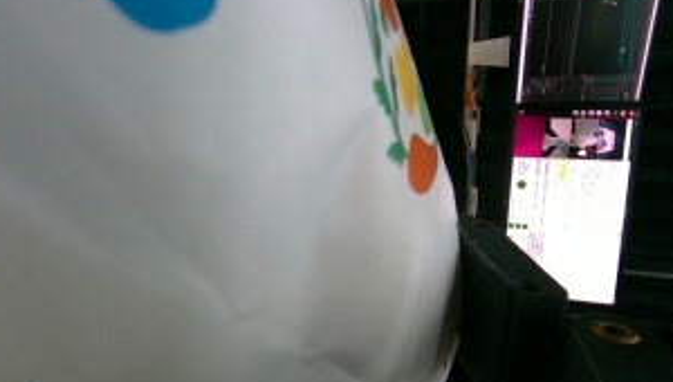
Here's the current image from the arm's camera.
proximity winner the spot at pixel column 519, row 205 vs the spot at pixel column 461, row 59: The spot at pixel column 461, row 59.
estimated depth of the spot at pixel column 552, row 50: 2.68 metres.
true distance the spot at pixel column 461, row 59 to the spot at pixel column 519, row 205: 0.99 metres.
the spot at pixel column 528, row 124 depth estimate: 2.71 metres.
